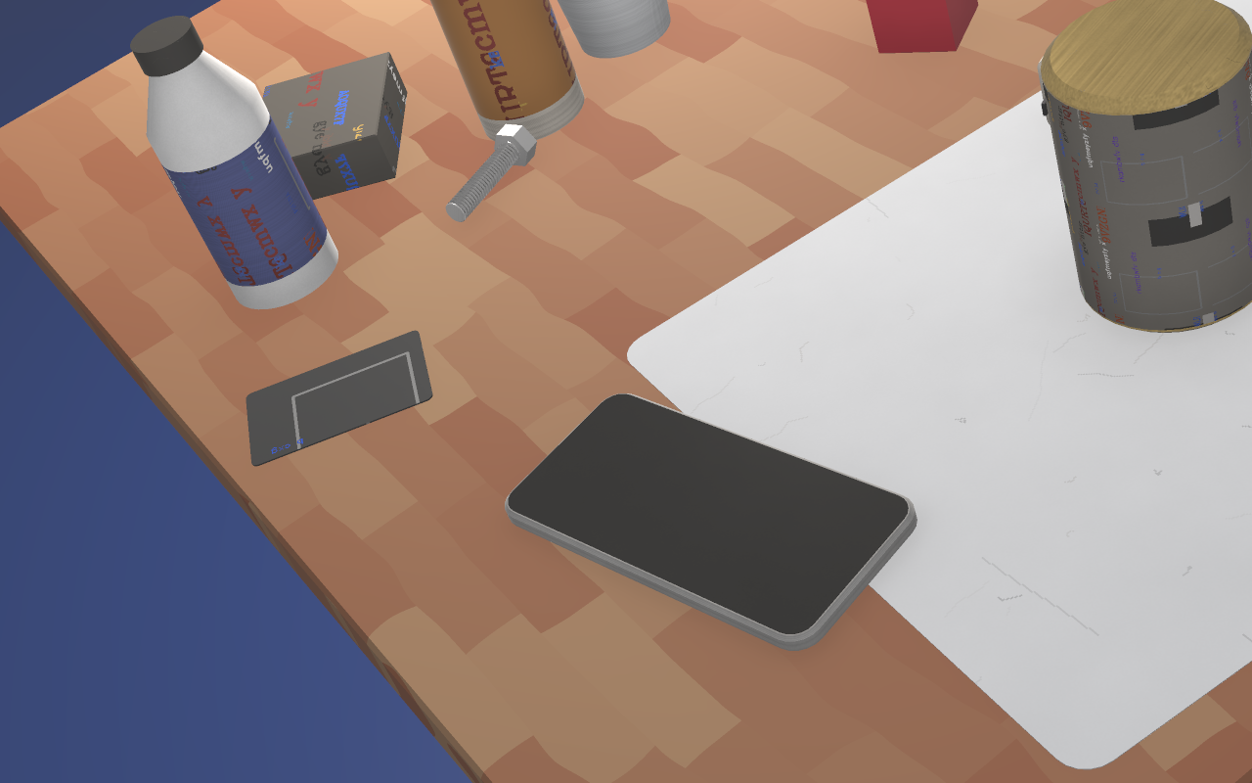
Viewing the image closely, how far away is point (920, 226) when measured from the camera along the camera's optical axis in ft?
2.667

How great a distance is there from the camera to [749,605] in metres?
0.667

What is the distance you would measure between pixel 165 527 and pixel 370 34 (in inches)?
37.12

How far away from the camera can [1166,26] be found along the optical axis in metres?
0.675

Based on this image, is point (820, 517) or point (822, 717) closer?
point (822, 717)

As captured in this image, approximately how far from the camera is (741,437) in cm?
73.4

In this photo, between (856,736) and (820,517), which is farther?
(820,517)

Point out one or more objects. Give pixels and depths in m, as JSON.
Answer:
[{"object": "box", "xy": [341, 123], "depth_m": 0.977}, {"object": "can", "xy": [1156, 159], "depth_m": 0.660}]

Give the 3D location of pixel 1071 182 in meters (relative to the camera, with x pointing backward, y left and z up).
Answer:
(-0.694, -0.165, 0.077)

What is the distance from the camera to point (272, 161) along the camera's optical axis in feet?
2.891

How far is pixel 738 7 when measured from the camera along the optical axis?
3.285ft

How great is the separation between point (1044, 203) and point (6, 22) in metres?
2.575

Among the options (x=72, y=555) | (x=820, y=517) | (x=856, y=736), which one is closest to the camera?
(x=856, y=736)

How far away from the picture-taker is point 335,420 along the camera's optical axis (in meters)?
0.834

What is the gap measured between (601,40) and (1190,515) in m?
0.465

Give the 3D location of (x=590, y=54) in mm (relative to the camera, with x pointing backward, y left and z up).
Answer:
(-1009, 19, 182)

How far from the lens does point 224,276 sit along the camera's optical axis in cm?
92.1

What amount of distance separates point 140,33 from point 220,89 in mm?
45
